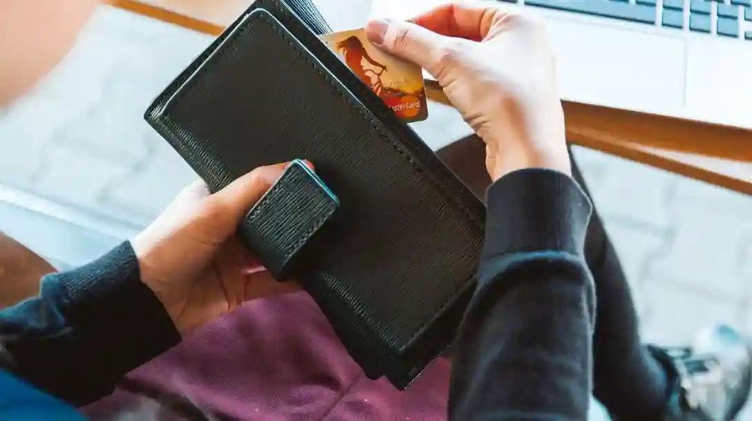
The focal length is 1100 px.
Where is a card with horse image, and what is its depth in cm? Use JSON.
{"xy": [383, 74], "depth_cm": 65.2}
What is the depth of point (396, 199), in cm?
61.2
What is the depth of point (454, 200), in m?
0.60
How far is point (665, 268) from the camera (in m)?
0.94
